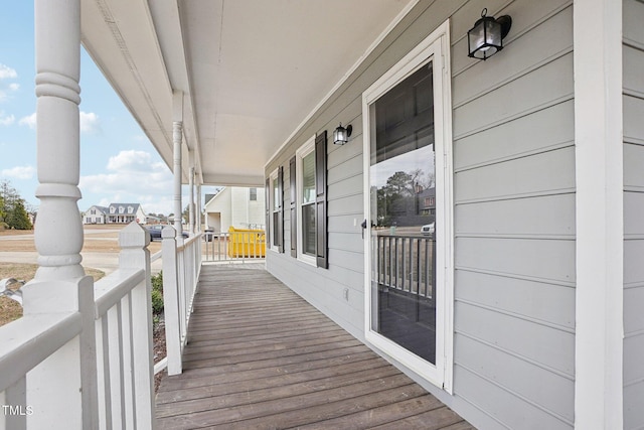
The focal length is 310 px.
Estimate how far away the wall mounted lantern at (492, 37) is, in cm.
156.2
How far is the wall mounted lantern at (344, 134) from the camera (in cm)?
330.9
